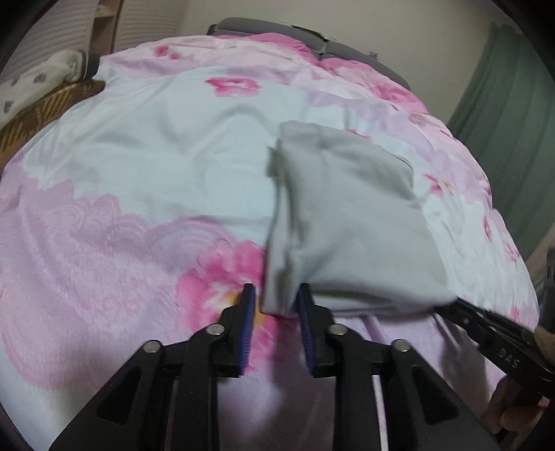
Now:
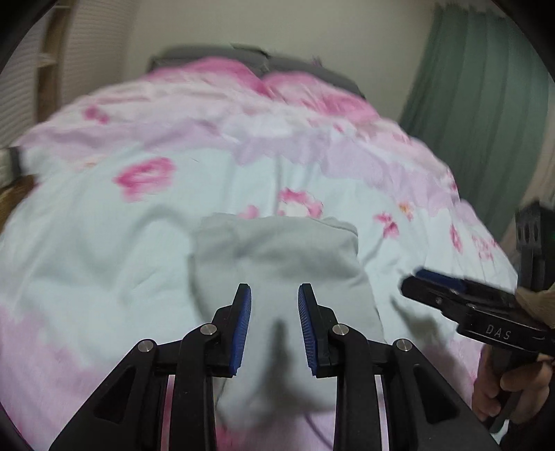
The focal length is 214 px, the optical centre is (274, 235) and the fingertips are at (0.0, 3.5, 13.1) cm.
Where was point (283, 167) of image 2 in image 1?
[351, 115]
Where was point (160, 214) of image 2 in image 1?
[245, 110]
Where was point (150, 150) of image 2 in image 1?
[232, 73]
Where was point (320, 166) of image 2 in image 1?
[380, 124]
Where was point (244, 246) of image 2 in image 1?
[327, 142]
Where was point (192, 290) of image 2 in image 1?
[273, 172]
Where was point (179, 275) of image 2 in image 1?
[261, 154]
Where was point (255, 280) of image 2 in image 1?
[334, 167]
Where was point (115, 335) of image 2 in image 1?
[189, 189]
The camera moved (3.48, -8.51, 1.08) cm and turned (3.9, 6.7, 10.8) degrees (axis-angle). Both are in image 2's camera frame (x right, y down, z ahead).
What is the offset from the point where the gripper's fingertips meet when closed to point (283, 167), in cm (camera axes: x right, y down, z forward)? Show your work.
Match in image 1: (351, 115)
Lens distortion: too large to triangulate
Estimated depth ~ 28.4 cm
Right of the camera ~ 1.2 cm
Down from the camera ~ -9.5 cm
From the fingertips = (right, down, depth) - fingertips = (1.2, -9.5, 28.4) - (0.0, 3.5, 13.1) = (1.2, -13.0, 15.3) cm
Between the fingers? no
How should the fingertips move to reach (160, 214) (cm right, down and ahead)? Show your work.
Match in image 1: (245, 110)
Lens distortion: too large to triangulate
Estimated depth ~ 18.1 cm
Right of the camera ~ -10.9 cm
Down from the camera ~ -2.0 cm
From the fingertips = (right, down, depth) - fingertips = (-10.9, -2.0, 18.1) - (0.0, 3.5, 13.1) = (-10.9, -5.5, 5.0) cm
Between the fingers? no
